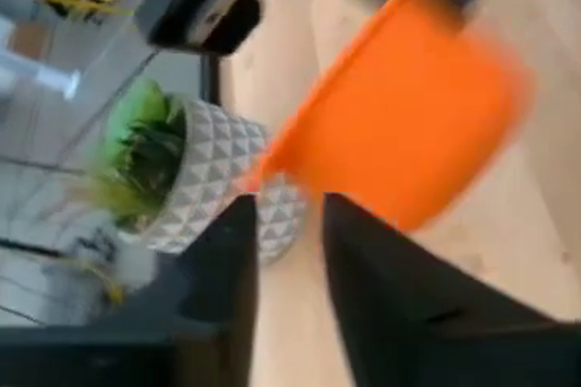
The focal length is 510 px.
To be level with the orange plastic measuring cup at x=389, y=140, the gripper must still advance 43 millimeters.
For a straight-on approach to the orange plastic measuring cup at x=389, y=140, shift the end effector 30 millimeters right and 1 millimeter up.
